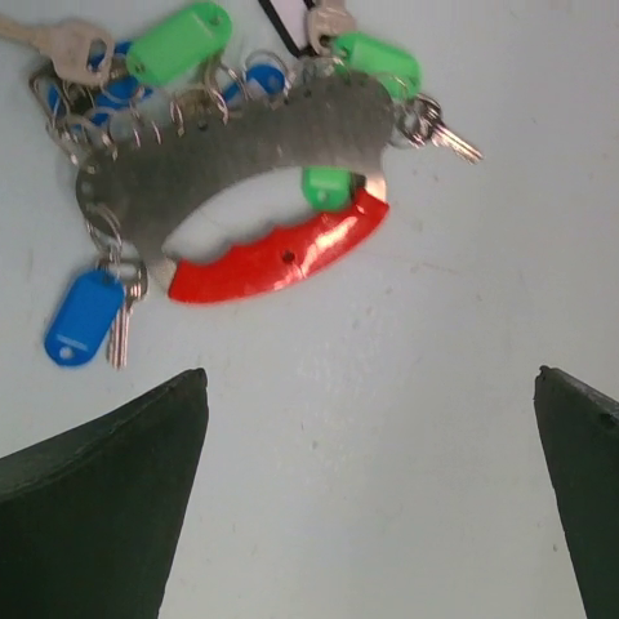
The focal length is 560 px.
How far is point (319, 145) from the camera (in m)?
0.269
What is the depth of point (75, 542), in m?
0.084
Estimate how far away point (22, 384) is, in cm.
25.0
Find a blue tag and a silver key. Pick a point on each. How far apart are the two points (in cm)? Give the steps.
Blue tag: pixel (85, 315), depth ~ 25.0 cm
Silver key: pixel (66, 39), depth ~ 22.3 cm
Offset across the image ~ 11.2 cm
Depth offset = 25.0 - 22.3 = 2.7 cm
Total distance = sqrt(offset across the image**2 + depth offset**2) = sqrt(11.2**2 + 2.7**2) = 11.5 cm
